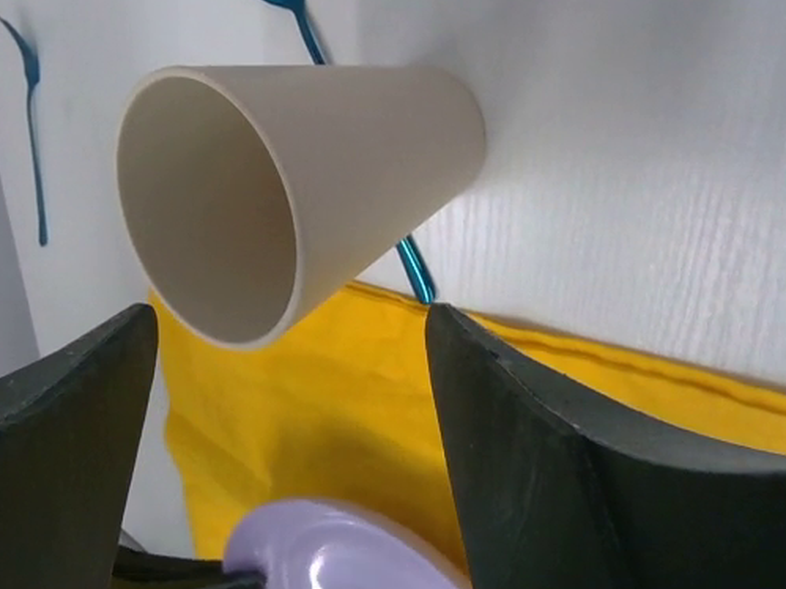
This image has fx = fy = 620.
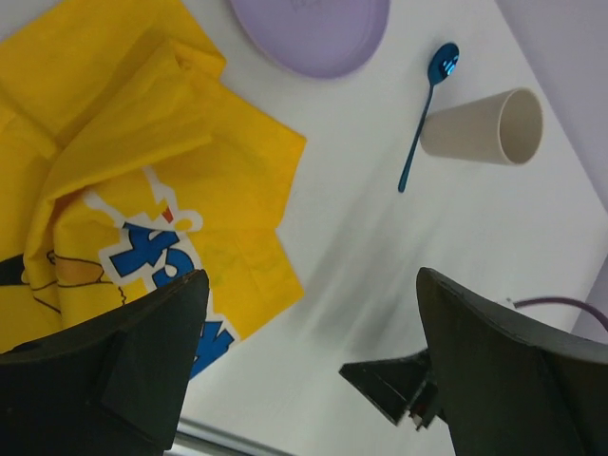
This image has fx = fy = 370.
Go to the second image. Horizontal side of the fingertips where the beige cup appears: right
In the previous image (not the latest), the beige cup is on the left.
